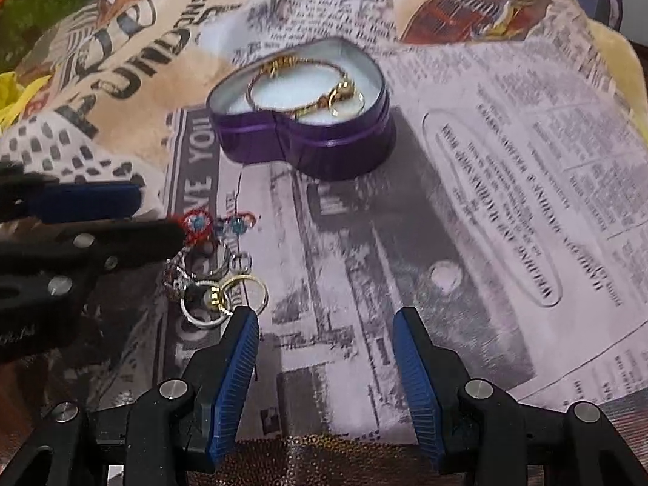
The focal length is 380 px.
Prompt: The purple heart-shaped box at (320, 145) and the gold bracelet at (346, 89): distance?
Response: 5 cm

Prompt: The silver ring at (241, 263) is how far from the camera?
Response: 16 cm

